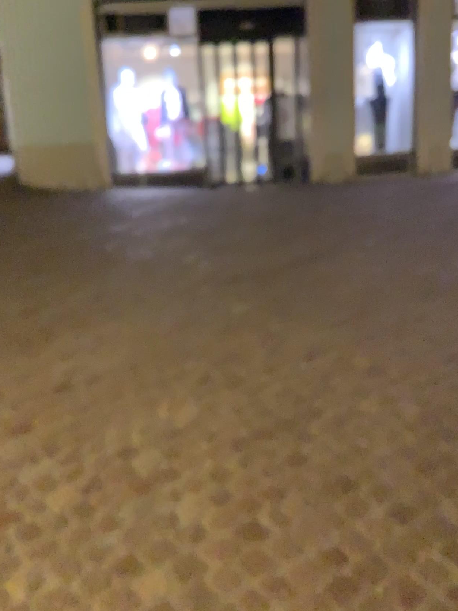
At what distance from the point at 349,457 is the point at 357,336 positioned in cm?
112

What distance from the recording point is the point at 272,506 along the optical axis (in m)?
2.00

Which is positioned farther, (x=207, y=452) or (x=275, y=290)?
(x=275, y=290)

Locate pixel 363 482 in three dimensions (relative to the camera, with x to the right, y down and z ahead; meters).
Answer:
(0.47, 0.62, 2.12)

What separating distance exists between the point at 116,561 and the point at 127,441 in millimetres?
631

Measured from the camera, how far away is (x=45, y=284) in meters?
4.10

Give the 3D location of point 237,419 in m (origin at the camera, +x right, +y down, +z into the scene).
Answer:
(0.03, 0.47, 2.51)

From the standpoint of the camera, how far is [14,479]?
2.13m

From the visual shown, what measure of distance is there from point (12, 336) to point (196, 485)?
1.68 metres

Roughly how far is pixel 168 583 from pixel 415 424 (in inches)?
48.7

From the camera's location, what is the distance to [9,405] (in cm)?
262

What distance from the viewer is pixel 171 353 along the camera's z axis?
3093 millimetres

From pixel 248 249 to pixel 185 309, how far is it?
4.47ft

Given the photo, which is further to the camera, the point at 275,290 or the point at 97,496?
the point at 275,290

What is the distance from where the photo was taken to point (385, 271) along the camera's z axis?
429 cm

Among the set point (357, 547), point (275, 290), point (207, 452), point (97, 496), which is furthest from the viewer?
point (275, 290)

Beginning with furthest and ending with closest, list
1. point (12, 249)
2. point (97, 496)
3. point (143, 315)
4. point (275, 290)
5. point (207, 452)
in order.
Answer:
point (12, 249)
point (275, 290)
point (143, 315)
point (207, 452)
point (97, 496)

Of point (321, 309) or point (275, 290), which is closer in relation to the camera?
point (321, 309)

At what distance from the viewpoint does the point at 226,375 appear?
2.87 metres

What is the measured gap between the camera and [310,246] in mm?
4896

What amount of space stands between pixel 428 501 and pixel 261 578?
26.1 inches

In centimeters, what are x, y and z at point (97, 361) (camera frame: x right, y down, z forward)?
(-66, 28, 301)

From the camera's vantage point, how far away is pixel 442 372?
9.46 ft
